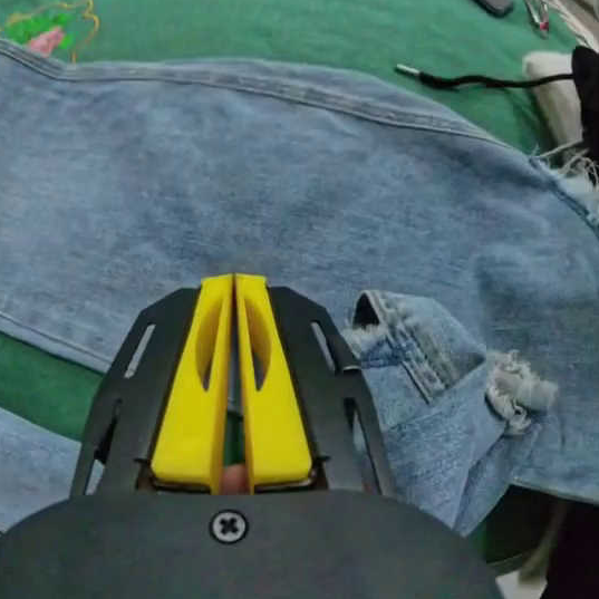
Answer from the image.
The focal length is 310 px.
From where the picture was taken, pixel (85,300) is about 0.203 meters away.
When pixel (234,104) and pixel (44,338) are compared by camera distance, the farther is pixel (234,104).
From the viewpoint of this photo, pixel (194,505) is 0.047 meters away.
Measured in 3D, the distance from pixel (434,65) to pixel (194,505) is 0.434 meters.
